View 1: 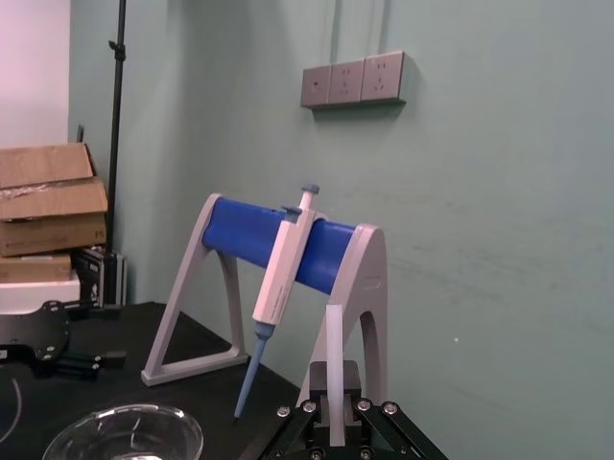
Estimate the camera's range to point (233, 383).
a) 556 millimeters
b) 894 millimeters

a) 556 millimeters

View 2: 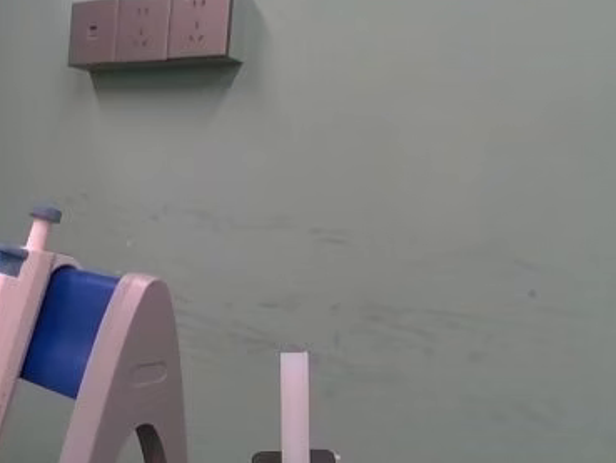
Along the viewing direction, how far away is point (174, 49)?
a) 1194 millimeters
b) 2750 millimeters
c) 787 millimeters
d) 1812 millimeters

c) 787 millimeters

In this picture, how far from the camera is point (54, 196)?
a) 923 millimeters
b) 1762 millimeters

a) 923 millimeters

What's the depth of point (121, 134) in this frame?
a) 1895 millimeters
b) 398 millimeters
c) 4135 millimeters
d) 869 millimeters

d) 869 millimeters

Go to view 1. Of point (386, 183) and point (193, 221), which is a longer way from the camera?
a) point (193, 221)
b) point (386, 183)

a) point (193, 221)

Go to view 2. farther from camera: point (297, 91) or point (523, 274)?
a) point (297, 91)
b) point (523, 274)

a) point (297, 91)

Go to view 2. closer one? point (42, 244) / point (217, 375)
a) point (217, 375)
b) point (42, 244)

b) point (42, 244)

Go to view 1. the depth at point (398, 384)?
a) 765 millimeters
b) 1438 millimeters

a) 765 millimeters

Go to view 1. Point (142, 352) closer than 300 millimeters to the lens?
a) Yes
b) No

b) No

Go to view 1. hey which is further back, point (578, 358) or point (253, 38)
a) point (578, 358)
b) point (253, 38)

b) point (253, 38)

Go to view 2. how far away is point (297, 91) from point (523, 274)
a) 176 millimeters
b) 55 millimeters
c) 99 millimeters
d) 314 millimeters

d) 314 millimeters

